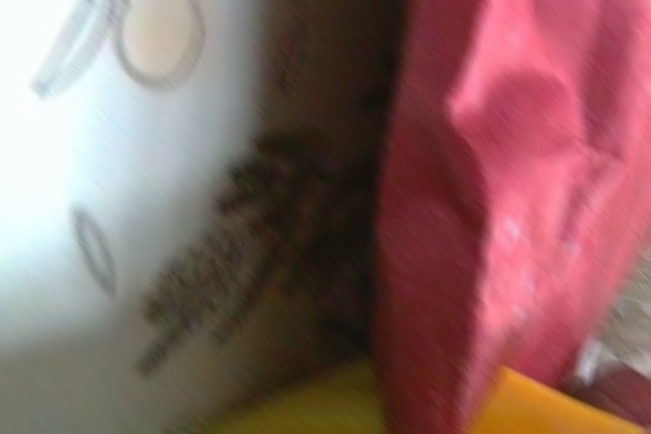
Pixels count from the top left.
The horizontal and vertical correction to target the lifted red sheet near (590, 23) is 1.6 centimeters to the right and 5.6 centimeters up.
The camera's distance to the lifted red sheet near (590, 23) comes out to 5.9 centimeters.
